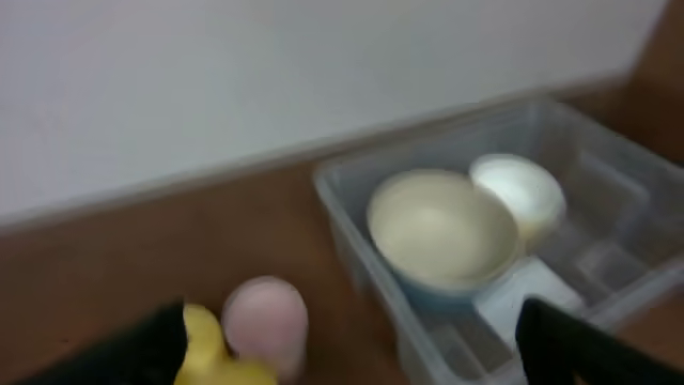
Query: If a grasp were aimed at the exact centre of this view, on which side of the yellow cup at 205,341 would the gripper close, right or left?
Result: right
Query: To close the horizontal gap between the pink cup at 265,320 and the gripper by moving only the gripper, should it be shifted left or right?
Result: left
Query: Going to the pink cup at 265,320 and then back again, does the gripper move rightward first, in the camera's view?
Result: no
